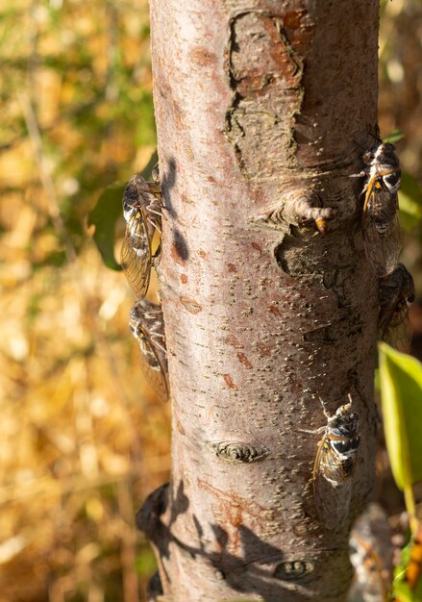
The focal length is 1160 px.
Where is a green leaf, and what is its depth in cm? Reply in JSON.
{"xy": [107, 221], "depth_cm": 42.4}
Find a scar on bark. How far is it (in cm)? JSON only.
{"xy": [298, 212], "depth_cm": 30.8}
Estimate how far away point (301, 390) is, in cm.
34.6
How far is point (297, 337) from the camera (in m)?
0.335
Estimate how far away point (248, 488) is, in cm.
36.9
